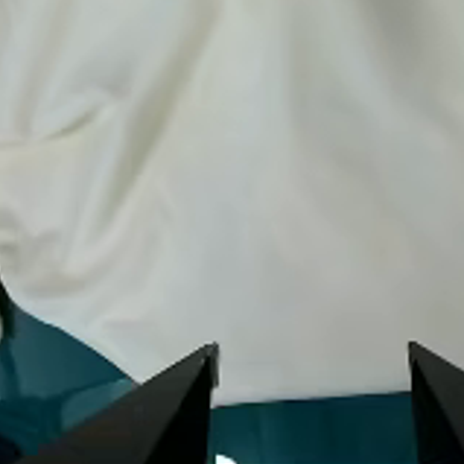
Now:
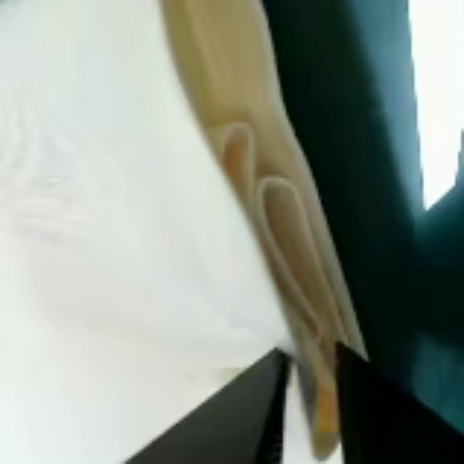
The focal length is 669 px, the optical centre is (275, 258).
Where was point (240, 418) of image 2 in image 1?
on the gripper
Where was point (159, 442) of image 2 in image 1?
on the gripper
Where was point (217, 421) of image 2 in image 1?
on the gripper
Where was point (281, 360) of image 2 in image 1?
on the gripper
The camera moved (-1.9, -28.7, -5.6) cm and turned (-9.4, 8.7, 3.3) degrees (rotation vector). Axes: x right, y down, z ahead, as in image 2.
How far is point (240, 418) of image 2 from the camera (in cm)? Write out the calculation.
Same point in image 1: it moves with the camera, so can't triangulate
Depth ≈ 12.2 cm
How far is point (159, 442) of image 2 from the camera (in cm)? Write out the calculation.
Same point in image 1: it moves with the camera, so can't triangulate
Depth ≈ 11.2 cm
